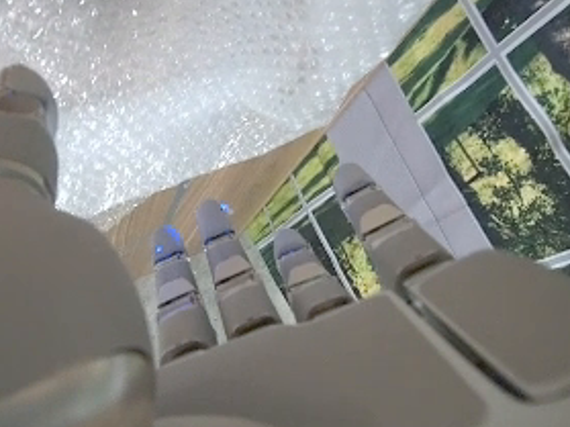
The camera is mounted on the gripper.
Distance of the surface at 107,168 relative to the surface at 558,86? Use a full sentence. The distance of the surface at 558,86 from the surface at 107,168 is about 41.7 centimeters.
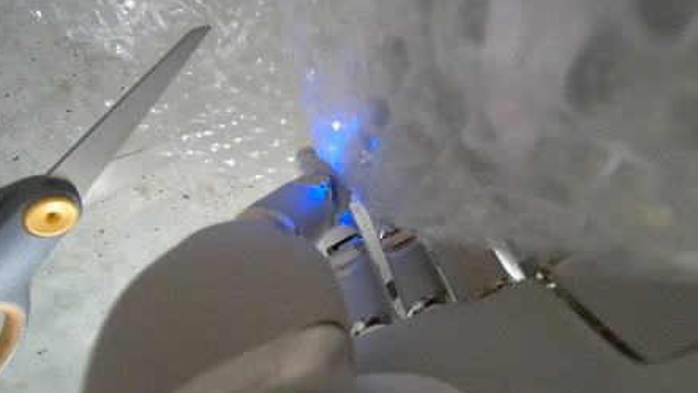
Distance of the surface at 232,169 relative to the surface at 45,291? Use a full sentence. The distance of the surface at 45,291 from the surface at 232,169 is about 42.4 centimeters.
